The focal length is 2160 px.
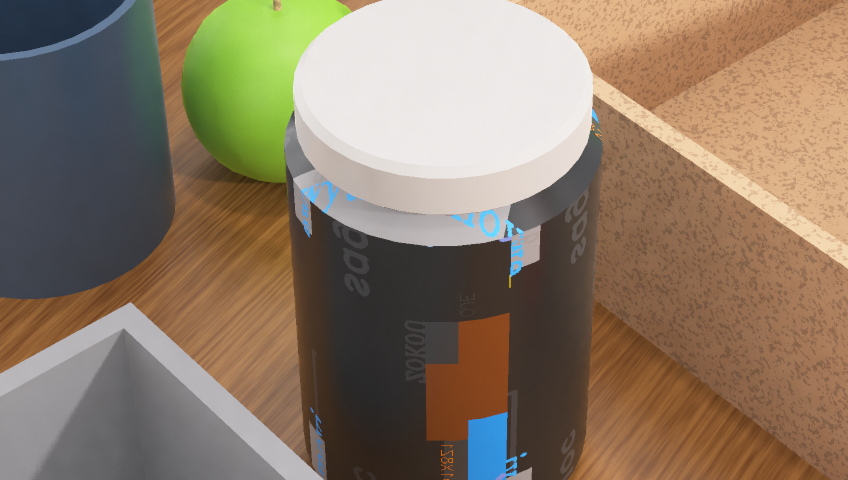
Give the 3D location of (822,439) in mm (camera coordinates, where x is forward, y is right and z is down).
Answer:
(587, 108, 54)

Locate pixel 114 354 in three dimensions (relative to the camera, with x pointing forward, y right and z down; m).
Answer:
(0.537, -0.077, 0.028)

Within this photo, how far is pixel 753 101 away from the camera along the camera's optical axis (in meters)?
0.711

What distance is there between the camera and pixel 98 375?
537 mm

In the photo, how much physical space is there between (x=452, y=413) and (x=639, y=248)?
101 millimetres

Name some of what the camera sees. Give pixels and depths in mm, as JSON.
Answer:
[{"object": "jar", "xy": [443, 242], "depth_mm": 503}]

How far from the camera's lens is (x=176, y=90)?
2.373 feet

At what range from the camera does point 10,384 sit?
52.0cm

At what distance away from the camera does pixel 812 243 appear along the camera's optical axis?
1.813 feet

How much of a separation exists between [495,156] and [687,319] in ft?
0.448

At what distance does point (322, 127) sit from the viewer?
0.505 meters

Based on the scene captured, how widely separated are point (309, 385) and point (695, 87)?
0.694 feet

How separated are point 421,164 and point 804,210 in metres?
0.213

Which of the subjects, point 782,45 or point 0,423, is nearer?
point 0,423

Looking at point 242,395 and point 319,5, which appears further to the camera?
point 319,5

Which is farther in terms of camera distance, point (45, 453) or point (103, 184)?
point (103, 184)

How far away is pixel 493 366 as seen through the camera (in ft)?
1.748

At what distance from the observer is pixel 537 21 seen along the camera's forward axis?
0.534 metres
